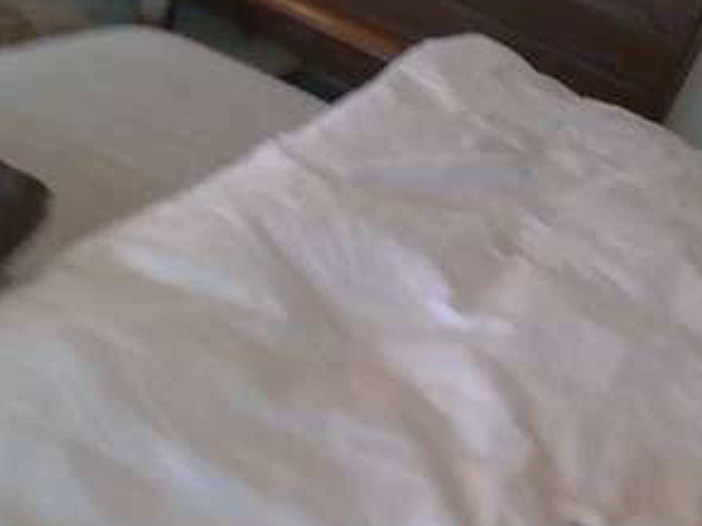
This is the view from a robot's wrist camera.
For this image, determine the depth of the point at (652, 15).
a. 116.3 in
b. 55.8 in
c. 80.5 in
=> a.
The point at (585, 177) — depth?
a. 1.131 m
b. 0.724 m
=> a.
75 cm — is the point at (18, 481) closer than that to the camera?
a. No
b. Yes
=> b.
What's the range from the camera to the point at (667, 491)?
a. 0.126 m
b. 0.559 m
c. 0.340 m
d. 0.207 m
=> b.
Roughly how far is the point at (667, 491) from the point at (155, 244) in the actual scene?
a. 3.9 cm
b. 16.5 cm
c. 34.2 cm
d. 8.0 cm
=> c.
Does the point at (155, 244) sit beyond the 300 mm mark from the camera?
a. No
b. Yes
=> b.
